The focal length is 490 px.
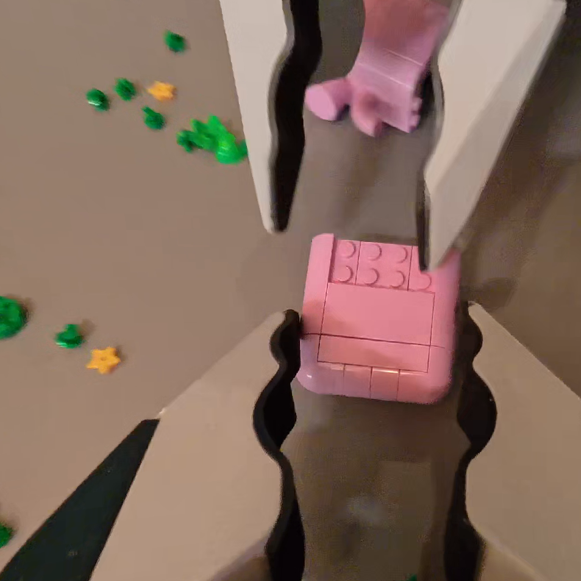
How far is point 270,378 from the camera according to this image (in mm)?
104

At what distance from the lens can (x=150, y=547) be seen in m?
0.069

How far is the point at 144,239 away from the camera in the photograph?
8.27 inches

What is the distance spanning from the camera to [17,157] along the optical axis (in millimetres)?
240

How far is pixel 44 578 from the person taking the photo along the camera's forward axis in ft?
0.220

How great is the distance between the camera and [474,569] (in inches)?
2.44
